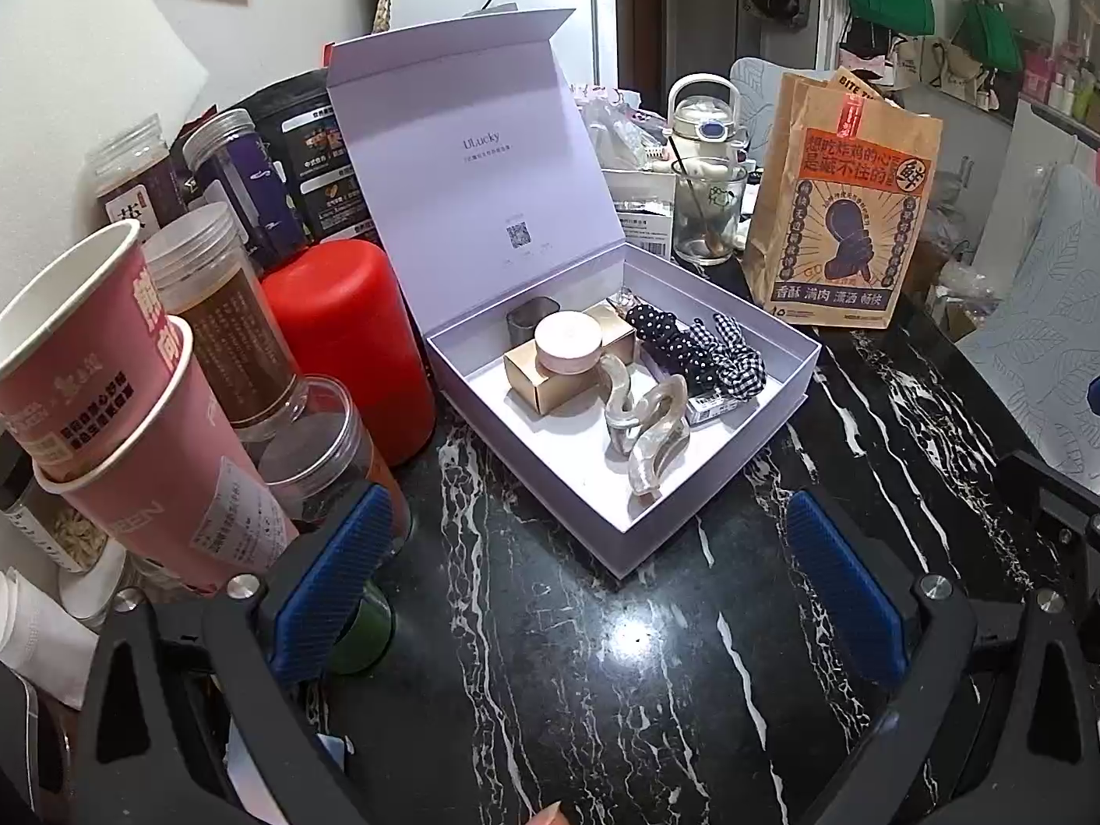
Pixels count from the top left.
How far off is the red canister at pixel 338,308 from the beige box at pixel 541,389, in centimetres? roughly 15.8 centimetres
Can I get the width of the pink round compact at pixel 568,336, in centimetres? roughly 4.8 centimetres
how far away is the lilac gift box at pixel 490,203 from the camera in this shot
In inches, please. roughly 15.0 inches
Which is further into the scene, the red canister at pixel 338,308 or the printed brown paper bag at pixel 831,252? the printed brown paper bag
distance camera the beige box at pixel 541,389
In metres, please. roughly 0.349 metres
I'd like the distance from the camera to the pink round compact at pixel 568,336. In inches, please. roughly 13.7 inches
